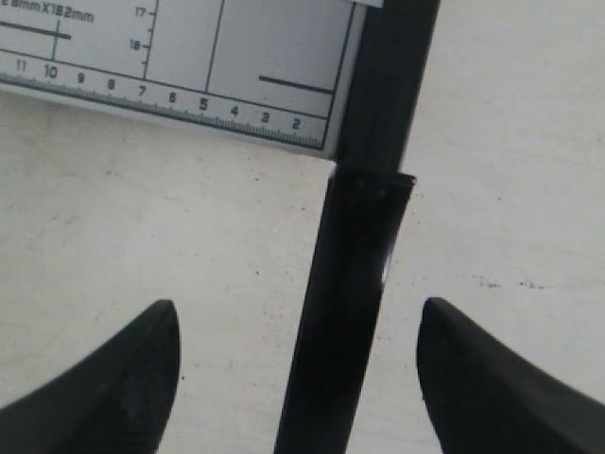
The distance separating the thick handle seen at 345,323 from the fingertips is 1.4cm.
